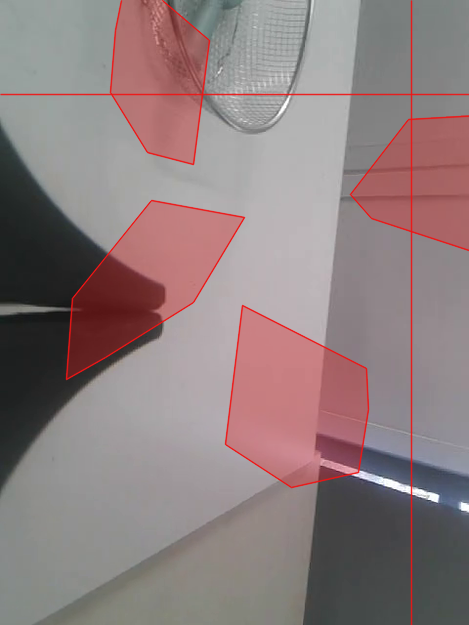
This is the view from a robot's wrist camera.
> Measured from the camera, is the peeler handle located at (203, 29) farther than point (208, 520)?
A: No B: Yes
A: No
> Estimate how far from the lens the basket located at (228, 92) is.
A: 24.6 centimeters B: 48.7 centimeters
B: 48.7 centimeters
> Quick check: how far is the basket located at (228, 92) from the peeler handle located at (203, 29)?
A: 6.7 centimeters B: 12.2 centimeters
A: 6.7 centimeters
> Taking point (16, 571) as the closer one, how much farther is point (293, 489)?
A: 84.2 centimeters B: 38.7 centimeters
B: 38.7 centimeters
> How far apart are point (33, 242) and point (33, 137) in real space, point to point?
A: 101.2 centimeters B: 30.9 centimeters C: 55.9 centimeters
B: 30.9 centimeters
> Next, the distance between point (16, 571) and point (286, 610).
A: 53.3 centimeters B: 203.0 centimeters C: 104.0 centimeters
A: 53.3 centimeters
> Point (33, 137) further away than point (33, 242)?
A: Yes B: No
A: Yes
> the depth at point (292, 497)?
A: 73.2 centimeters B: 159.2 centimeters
A: 73.2 centimeters
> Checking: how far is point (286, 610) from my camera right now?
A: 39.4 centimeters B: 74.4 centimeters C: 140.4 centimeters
B: 74.4 centimeters
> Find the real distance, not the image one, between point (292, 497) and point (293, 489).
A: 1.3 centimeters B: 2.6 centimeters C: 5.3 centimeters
A: 1.3 centimeters
